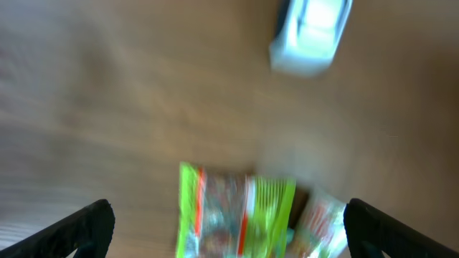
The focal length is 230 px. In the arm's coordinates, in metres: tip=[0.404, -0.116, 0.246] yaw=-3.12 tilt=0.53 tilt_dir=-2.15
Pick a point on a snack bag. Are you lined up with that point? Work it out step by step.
Snack bag: at (234, 206)
Spot straight below the gripper: (173, 148)
Error right in the image ≈ 0.093 m
Error up in the image ≈ -0.094 m
Image right, in the arm's axes = (cos(yaw), sin(yaw)) = (cos(-3.12), sin(-3.12)) = (-1.000, -0.022)
Image up, in the arm's axes = (-sin(yaw), cos(yaw)) = (0.022, -1.000)
Move = error right × image right + error up × image up = 0.093 × (-1.000, -0.022) + (-0.094) × (0.022, -1.000) = (-0.095, 0.092) m
New position = tip + move = (0.404, -0.116) + (-0.095, 0.092) = (0.309, -0.024) m
Distance to move = √((-0.095)² + 0.092²) = 0.132 m
Lined up (within 0.02 m)? 0.132 ≥ 0.02, so no
